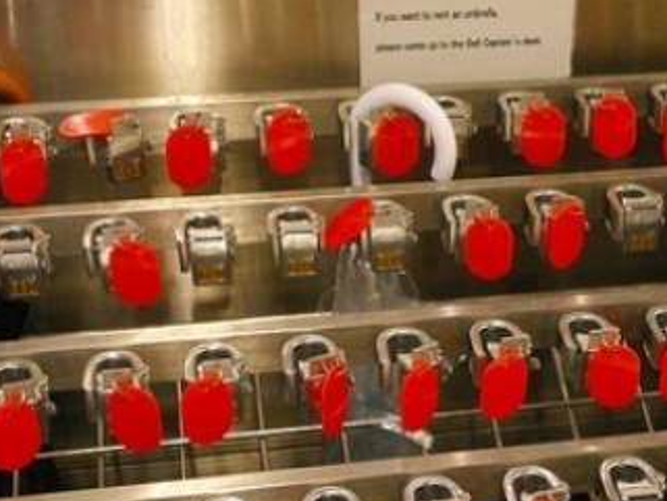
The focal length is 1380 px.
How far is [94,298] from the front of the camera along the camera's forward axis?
1635mm

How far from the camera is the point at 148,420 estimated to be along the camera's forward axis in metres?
1.20

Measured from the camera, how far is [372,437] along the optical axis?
1.54 meters

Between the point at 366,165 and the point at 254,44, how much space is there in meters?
0.20

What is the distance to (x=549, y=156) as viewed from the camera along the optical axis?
4.69 ft

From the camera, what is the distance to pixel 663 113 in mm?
1459

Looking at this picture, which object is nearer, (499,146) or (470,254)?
(470,254)

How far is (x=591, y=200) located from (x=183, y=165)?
420 millimetres

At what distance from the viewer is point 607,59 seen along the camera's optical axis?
1581 mm

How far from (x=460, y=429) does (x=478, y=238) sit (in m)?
0.42

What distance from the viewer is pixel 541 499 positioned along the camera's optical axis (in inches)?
44.3

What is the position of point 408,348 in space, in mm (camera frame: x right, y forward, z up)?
(68, 1253, -89)

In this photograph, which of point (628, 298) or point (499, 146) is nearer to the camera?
point (628, 298)

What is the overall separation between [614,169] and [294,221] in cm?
44

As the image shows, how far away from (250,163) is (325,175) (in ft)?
0.30

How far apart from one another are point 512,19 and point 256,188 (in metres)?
0.35

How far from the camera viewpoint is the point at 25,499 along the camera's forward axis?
1162 mm

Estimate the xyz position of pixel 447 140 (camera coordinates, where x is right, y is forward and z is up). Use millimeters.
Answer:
(115, 1394, 111)

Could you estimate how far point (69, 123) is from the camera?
54.9 inches

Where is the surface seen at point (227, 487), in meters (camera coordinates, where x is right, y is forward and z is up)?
(-0.09, 1.17, -0.20)

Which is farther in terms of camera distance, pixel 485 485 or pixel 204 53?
pixel 204 53
